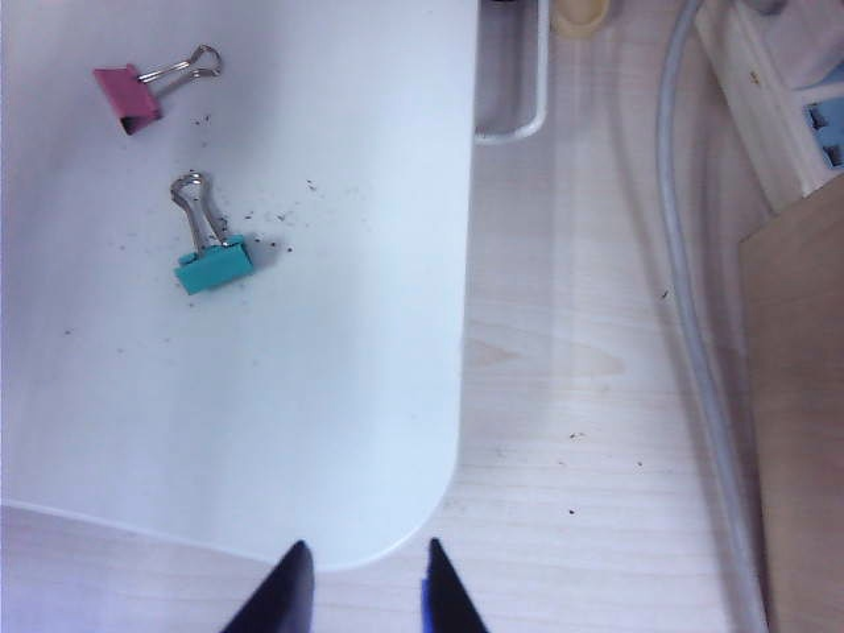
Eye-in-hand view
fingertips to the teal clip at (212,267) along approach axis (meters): 0.134
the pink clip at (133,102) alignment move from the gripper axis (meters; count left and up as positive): [0.113, 0.028]
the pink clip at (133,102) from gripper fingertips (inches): 8.6
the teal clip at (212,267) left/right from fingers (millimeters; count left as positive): 74
